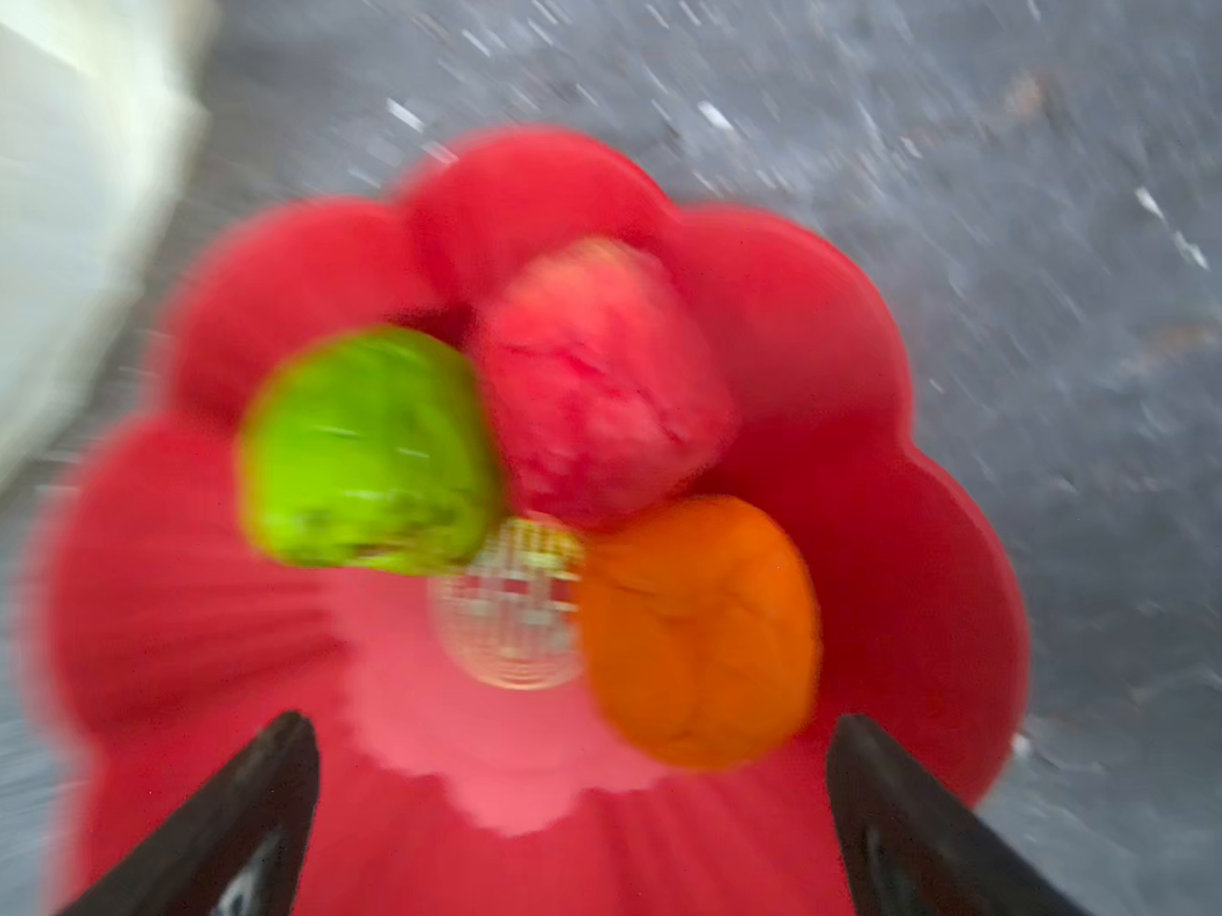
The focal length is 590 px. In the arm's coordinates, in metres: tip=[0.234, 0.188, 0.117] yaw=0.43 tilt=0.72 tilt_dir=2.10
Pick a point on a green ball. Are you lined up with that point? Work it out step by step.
Green ball: pixel (371, 450)
Spot straight below the gripper: (591, 670)
Gap right in the picture ≈ -0.052 m
Gap up in the picture ≈ 0.051 m
Picture right, in the arm's axes = (cos(yaw), sin(yaw)) = (cos(0.43), sin(0.43)) = (0.909, 0.417)
Picture up, in the arm's axes = (-sin(yaw), cos(yaw)) = (-0.417, 0.909)
Move = gap right * picture right + gap up * picture up = -0.052 * (0.909, 0.417) + 0.051 * (-0.417, 0.909) = (-0.069, 0.025) m
Target = tip + move = (0.234, 0.188) + (-0.069, 0.025) = (0.165, 0.213) m
Distance to move = sqrt((-0.069)^2 + 0.025^2) = 0.073 m
Lined up (within 0.02 m)? 0.073 >= 0.02, so no
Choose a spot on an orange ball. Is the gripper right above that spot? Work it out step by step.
Orange ball: pixel (701, 632)
Spot straight below the gripper: (591, 670)
Gap right in the picture ≈ 0.028 m
Gap up in the picture ≈ 0.009 m
Picture right, in the arm's axes = (cos(yaw), sin(yaw)) = (cos(0.43), sin(0.43)) = (0.909, 0.417)
Picture up, in the arm's axes = (-sin(yaw), cos(yaw)) = (-0.417, 0.909)
Move = gap right * picture right + gap up * picture up = 0.028 * (0.909, 0.417) + 0.009 * (-0.417, 0.909) = (0.022, 0.020) m
Target = tip + move = (0.234, 0.188) + (0.022, 0.020) = (0.256, 0.208) m
Distance to move = sqrt(0.022^2 + 0.020^2) = 0.030 m
Lined up (within 0.02 m)? 0.030 >= 0.02, so no
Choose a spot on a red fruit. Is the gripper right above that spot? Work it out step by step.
Red fruit: pixel (600, 384)
Spot straight below the gripper: (591, 670)
Gap right in the picture ≈ 0.005 m
Gap up in the picture ≈ 0.065 m
Picture right, in the arm's axes = (cos(yaw), sin(yaw)) = (cos(0.43), sin(0.43)) = (0.909, 0.417)
Picture up, in the arm's axes = (-sin(yaw), cos(yaw)) = (-0.417, 0.909)
Move = gap right * picture right + gap up * picture up = 0.005 * (0.909, 0.417) + 0.065 * (-0.417, 0.909) = (-0.023, 0.061) m
Target = tip + move = (0.234, 0.188) + (-0.023, 0.061) = (0.211, 0.249) m
Distance to move = sqrt((-0.023)^2 + 0.061^2) = 0.065 m
Lined up (within 0.02 m)? 0.065 >= 0.02, so no
